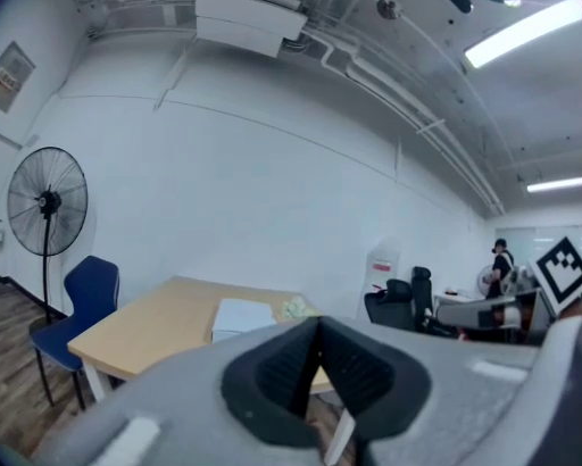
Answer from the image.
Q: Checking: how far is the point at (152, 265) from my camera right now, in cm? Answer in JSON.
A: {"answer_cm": 105.7}
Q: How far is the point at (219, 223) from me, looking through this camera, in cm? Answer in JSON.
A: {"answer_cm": 119.9}
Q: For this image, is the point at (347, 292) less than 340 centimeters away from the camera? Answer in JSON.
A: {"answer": true}
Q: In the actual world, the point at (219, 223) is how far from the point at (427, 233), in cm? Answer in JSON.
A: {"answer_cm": 239.3}
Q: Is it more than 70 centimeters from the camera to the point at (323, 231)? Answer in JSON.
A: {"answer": true}
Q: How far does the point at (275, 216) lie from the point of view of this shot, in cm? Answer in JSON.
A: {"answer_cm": 131.1}
